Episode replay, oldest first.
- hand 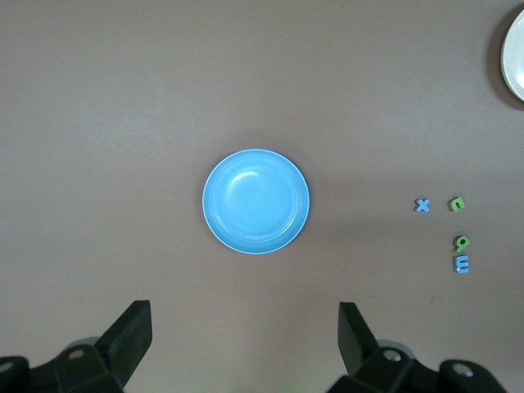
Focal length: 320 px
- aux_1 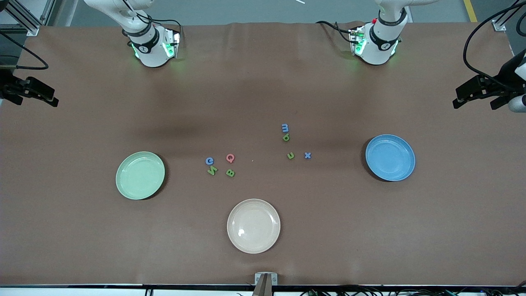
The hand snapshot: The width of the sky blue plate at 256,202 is 201 mm.
